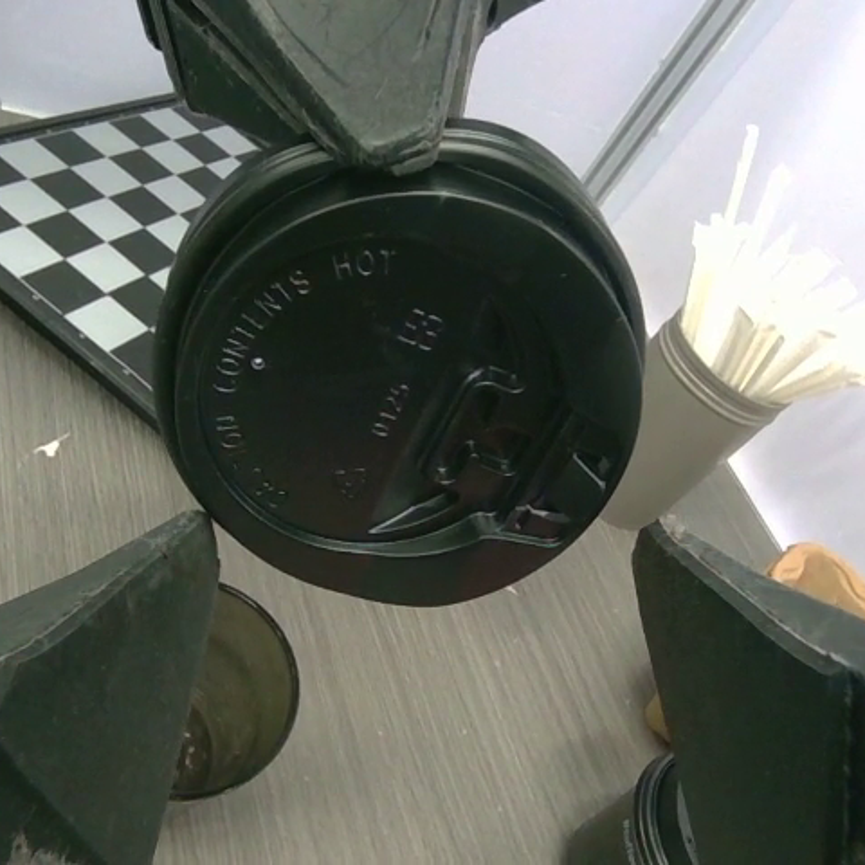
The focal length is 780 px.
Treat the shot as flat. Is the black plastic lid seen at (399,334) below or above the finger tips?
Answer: above
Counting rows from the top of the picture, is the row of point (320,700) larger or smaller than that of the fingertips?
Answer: larger
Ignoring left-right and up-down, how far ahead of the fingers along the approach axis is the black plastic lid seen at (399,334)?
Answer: 1.0 centimetres
